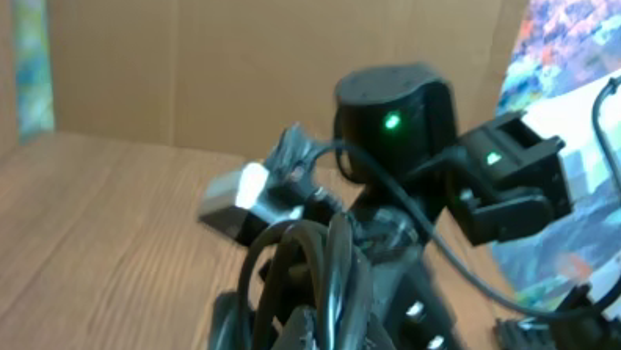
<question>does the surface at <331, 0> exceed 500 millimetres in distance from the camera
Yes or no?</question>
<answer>Yes</answer>
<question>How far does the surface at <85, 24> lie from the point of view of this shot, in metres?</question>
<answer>Roughly 0.880 metres</answer>
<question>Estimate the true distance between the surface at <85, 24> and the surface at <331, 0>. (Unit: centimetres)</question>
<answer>Roughly 42.1 centimetres</answer>
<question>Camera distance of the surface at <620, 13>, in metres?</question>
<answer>Roughly 0.875 metres</answer>
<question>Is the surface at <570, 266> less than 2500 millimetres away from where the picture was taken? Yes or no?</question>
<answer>Yes</answer>
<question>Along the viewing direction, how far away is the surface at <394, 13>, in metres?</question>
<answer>Roughly 0.860 metres</answer>
